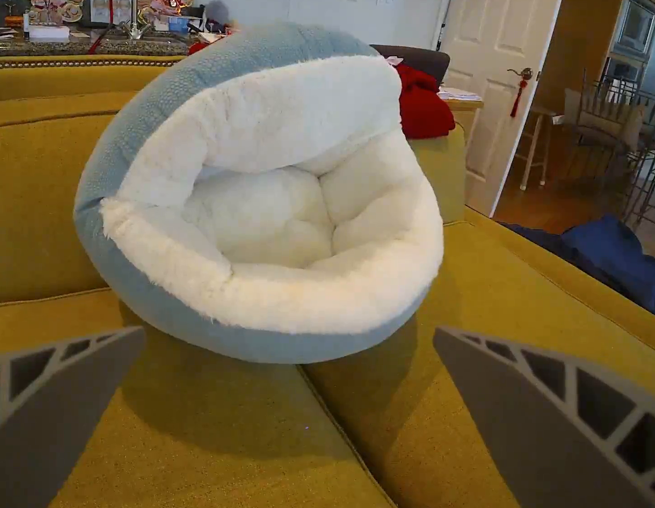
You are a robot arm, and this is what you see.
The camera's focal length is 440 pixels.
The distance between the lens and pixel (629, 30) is 3.051 meters.
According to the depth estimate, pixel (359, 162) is 0.685 meters from the camera.
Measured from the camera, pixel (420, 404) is 0.522 meters away.
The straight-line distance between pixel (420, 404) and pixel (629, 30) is 3.849 meters.
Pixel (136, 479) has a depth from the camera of 0.369 meters.
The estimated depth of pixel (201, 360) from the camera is 0.499 meters.
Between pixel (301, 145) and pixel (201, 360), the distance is 0.275 meters.
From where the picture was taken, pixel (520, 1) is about 2.343 meters away.
